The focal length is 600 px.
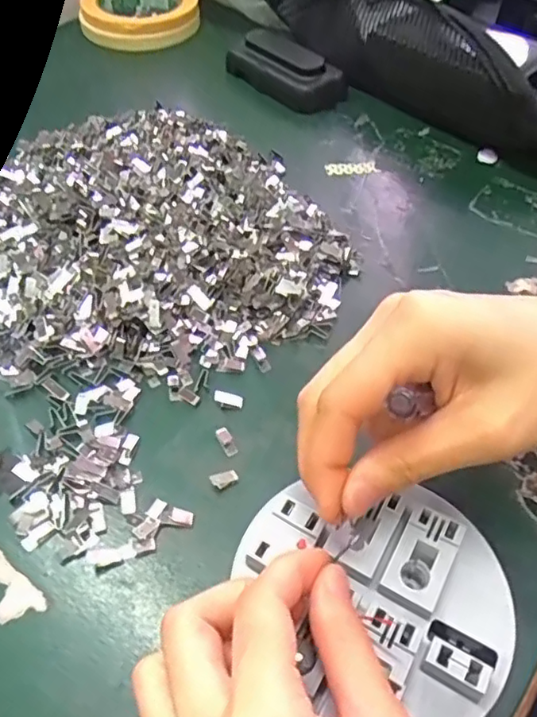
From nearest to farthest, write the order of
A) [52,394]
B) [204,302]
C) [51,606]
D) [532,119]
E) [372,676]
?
[372,676]
[51,606]
[52,394]
[204,302]
[532,119]

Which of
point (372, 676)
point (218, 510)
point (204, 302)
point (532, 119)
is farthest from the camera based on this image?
point (532, 119)

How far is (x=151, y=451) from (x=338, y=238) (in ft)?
0.563

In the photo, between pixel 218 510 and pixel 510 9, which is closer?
pixel 218 510

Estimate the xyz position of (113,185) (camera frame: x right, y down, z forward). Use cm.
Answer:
(-9.5, -10.6, 36.9)

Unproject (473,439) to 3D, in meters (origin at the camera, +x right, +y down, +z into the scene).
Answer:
(0.068, 0.027, 0.200)

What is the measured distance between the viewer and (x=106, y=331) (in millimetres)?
313

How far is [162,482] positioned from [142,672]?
0.294ft

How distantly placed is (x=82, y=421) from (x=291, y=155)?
0.257 meters

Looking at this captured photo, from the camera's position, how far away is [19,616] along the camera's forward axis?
0.761 ft

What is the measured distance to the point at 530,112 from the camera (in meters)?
0.396

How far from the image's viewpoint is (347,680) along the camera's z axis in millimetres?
178

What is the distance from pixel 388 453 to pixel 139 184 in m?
0.247

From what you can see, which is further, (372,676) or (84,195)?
(84,195)

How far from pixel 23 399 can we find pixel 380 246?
0.734 feet

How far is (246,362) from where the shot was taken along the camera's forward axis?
312mm

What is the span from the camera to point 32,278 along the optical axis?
33.1 centimetres

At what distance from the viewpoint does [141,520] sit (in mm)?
256

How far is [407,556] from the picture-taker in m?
0.231

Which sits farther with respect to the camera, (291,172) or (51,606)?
(291,172)

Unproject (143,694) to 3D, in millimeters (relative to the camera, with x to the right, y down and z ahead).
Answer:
(-39, 104, 186)

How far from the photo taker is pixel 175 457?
27.7 cm

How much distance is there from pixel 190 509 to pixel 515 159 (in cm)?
32.9
